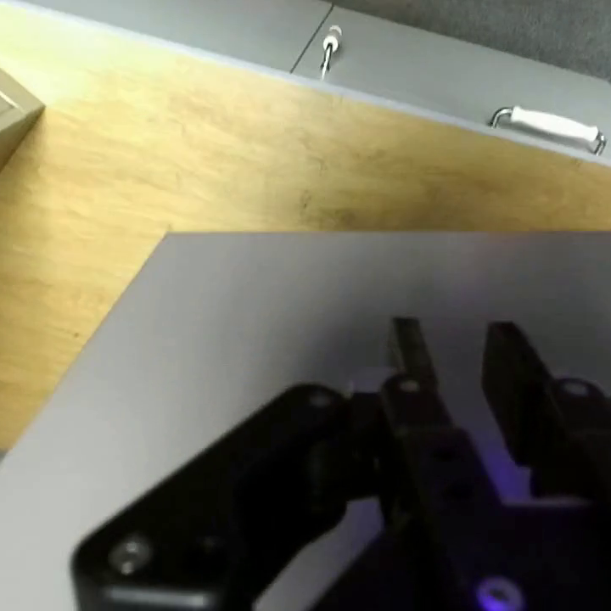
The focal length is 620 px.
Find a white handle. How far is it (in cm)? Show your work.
Location: (557, 126)
Edge pixels: (496, 113), (605, 142)
Apparent span = √((605 - 496)² + (142 - 113)²) = 113 px
Actual span ≈ 13.8 cm
Distance from the camera = focal length × actual span / apparent span = 620 × 13.8 / 113 = 75.7 cm
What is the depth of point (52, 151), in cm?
67.7
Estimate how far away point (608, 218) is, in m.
0.68
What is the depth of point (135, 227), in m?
0.72
